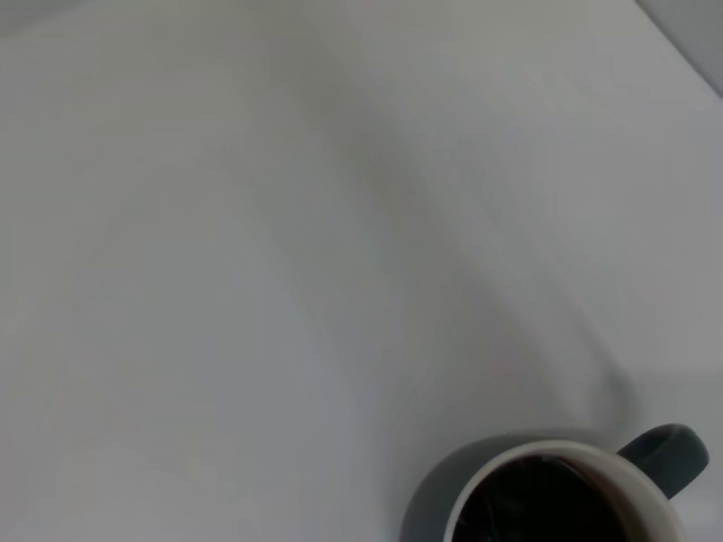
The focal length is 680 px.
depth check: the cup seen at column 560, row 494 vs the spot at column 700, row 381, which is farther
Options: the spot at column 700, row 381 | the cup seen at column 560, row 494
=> the spot at column 700, row 381
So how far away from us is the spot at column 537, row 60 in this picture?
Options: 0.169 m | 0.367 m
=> 0.367 m
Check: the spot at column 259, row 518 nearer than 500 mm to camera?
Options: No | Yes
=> Yes
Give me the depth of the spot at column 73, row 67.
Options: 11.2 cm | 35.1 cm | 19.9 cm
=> 35.1 cm
